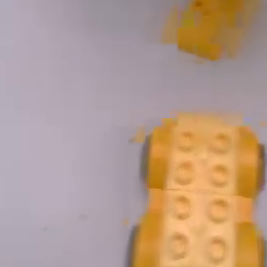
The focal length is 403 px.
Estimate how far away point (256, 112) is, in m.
0.244
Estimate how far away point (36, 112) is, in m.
0.250
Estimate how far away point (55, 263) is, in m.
0.199
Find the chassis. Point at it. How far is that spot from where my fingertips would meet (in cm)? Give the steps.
Where the fingertips would meet: at (172, 226), depth ~ 9.5 cm
Chassis: at (201, 226), depth ~ 16.9 cm
Forward = object depth - fingertip depth = 16.9 - 9.5 = 7.4 cm
Right of the fingertips ~ 1.3 cm
Down from the fingertips ~ 2.7 cm
Straight-line distance = sqrt(forward**2 + right**2 + down**2) = sqrt(7.4**2 + 1.3**2 + 2.7**2) = 8.0 cm
